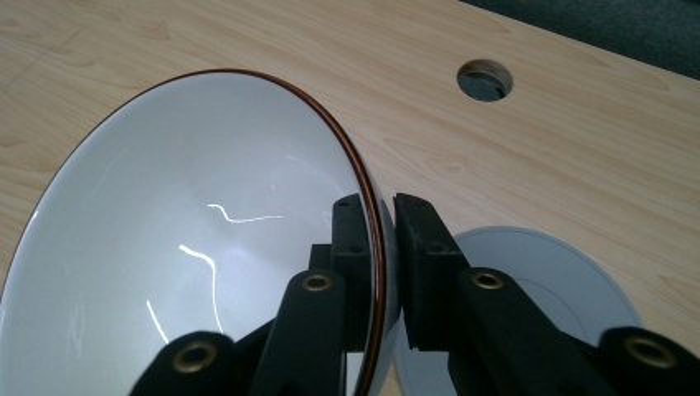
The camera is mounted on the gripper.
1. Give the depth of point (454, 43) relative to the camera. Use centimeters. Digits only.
33.6
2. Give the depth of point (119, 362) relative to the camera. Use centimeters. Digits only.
14.5
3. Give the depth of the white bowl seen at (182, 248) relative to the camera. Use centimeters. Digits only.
17.0
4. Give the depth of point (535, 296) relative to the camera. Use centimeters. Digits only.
23.9
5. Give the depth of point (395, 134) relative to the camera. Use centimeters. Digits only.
30.0
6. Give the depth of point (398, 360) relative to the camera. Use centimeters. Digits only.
22.8
